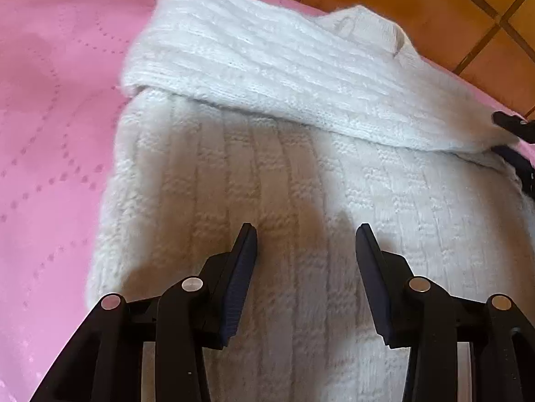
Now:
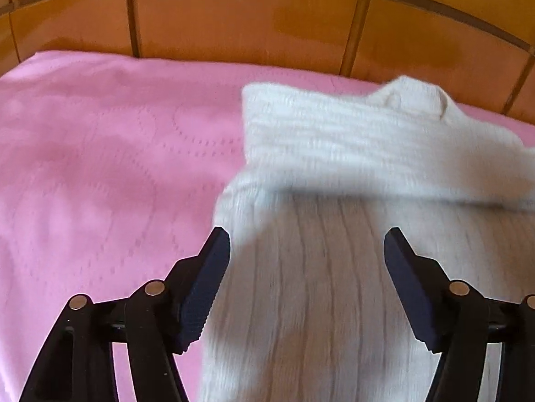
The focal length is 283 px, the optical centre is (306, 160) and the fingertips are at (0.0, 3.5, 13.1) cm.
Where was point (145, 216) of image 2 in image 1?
[39, 117]
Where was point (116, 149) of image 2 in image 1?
[29, 47]
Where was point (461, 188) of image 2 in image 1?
[410, 131]
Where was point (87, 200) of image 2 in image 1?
out of view
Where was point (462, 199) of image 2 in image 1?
[407, 146]
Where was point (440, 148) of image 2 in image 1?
[390, 88]
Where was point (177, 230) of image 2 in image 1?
[72, 134]
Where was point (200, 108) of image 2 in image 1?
[129, 7]
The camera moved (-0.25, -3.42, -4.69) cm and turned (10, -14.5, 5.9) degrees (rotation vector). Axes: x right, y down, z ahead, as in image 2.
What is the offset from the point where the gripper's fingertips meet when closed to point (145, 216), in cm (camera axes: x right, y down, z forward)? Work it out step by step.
Same point in image 1: (39, 117)
Lens distortion: too large to triangulate
Estimated depth ≈ 20.9 cm
Right of the camera ≈ -13.6 cm
Down from the camera ≈ 4.8 cm
From the fingertips = (right, down, depth) − fingertips = (-13.6, 4.8, 20.9) − (0.0, 3.5, 13.1) = (-13.6, 1.3, 7.8) cm
If I closed now, would that point be between the fingertips? no
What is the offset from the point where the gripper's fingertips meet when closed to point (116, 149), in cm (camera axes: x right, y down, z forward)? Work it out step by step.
Same point in image 1: (29, 47)
Lens distortion: too large to triangulate
Estimated depth ≈ 25.7 cm
Right of the camera ≈ -20.7 cm
Down from the camera ≈ -1.2 cm
From the fingertips = (right, down, depth) − fingertips = (-20.7, -1.2, 25.7) − (0.0, 3.5, 13.1) = (-20.7, -4.7, 12.6) cm
If I closed now, would that point be between the fingertips? no
